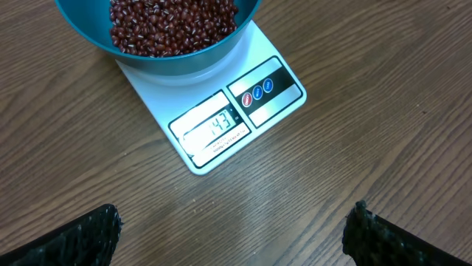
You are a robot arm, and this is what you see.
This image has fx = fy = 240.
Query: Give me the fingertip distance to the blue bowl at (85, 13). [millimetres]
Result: ~217 mm
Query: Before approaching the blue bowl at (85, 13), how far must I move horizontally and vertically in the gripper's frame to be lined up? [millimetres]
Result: 130 mm to the left, then 75 mm up
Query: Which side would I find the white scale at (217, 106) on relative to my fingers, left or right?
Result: left
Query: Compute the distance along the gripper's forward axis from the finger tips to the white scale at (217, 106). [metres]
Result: ~0.166 m
